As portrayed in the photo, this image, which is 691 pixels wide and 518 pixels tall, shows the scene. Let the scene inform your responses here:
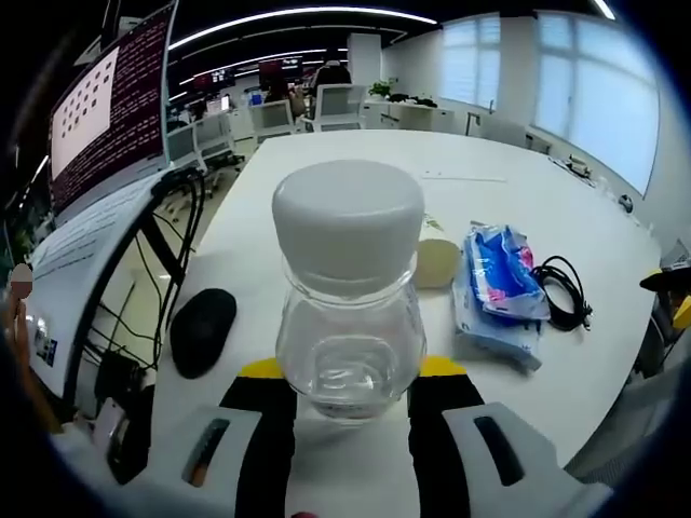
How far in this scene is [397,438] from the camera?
0.132 meters

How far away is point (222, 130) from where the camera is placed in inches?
85.36

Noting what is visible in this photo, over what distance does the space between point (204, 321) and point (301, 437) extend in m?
0.143

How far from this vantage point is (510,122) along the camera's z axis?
121.0 centimetres

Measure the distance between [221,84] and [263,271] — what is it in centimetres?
359.9

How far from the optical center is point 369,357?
0.071m

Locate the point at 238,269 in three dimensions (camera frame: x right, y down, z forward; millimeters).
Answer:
(-150, 15, 272)

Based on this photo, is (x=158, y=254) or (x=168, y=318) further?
(x=158, y=254)

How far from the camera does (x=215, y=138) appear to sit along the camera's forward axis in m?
2.149

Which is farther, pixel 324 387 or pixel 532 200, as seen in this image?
pixel 532 200

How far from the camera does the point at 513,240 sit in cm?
25.9

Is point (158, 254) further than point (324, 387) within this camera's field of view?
Yes

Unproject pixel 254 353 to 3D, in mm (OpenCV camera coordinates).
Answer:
(-93, 91, 188)

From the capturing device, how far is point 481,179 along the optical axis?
1.667ft

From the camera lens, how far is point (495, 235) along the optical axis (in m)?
0.265

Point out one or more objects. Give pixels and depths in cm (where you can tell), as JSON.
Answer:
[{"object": "black mouse", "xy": [202, 330], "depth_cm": 17.9}, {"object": "clear glass jar", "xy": [349, 335]}, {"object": "blue tissue packet", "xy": [499, 286], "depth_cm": 21.5}, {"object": "white lid", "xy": [347, 221], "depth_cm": 4.6}, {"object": "coiled black cable", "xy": [564, 291]}, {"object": "monitor", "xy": [103, 101]}]

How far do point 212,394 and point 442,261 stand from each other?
0.860ft

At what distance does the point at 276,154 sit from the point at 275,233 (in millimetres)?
460
